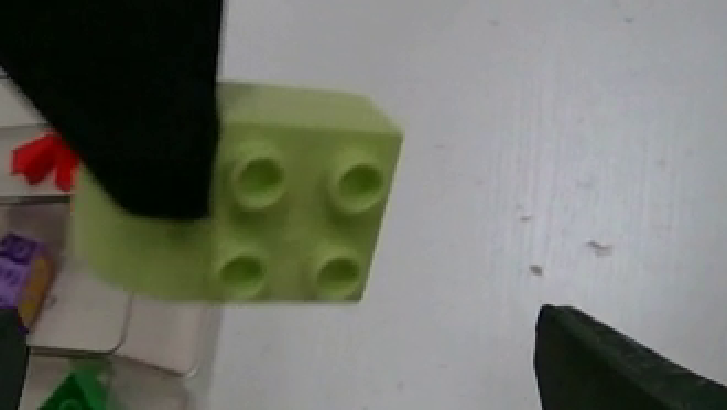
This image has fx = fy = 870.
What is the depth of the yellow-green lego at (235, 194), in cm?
13.7
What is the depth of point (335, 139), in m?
0.129
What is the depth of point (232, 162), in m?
0.126
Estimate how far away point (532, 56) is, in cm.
40.9
